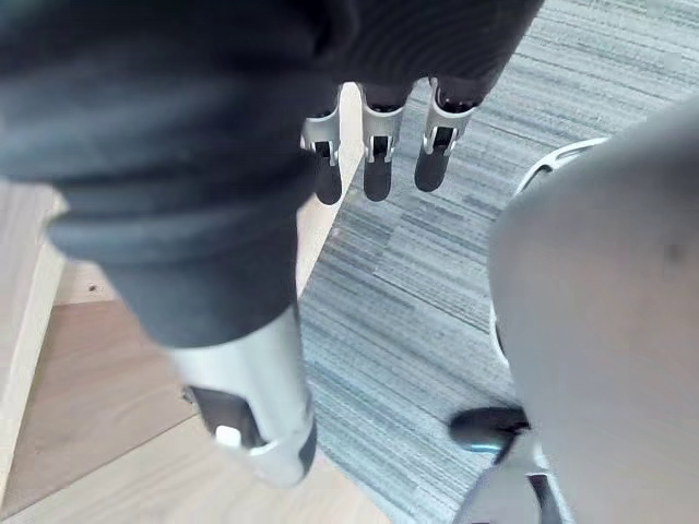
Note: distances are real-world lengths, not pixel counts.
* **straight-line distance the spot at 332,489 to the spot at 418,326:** 30 centimetres
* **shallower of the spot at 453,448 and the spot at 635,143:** The spot at 635,143
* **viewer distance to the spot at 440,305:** 58 centimetres
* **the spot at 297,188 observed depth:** 5 centimetres
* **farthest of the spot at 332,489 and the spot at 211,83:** The spot at 332,489
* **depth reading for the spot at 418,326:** 59 centimetres
